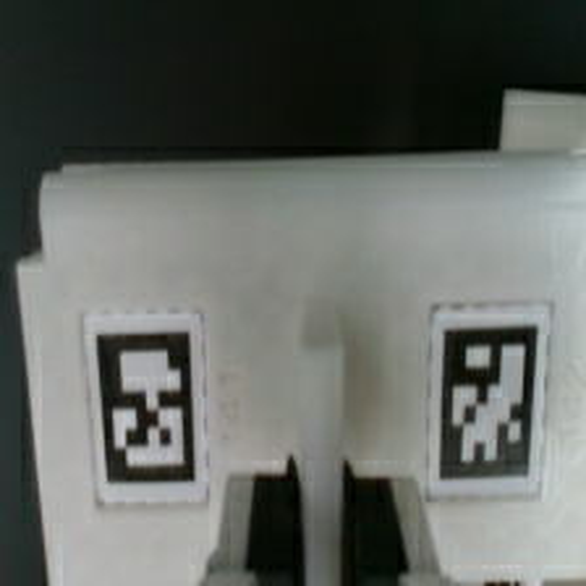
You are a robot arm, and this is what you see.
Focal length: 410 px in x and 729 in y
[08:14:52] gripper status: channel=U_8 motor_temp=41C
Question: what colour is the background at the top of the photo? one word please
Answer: black

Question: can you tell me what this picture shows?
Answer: a pale, flat-faced object with two black and white patterned markers and a thin upright ridge between them, with gripper fingers at the bottom on either side of the ridge and a dark background behind.

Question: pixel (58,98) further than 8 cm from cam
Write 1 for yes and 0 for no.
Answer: 1

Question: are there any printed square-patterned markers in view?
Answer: yes, there are two of them, one on the left and one on the right.

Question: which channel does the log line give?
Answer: U_8

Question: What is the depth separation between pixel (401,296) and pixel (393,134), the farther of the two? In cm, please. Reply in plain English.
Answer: The depth of pixel (393,134) exceeds that of pixel (401,296) by 6.3 cm.

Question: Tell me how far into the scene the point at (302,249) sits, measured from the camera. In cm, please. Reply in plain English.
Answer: Measured from the camera, the point at (302,249) is 11.5 cm away.

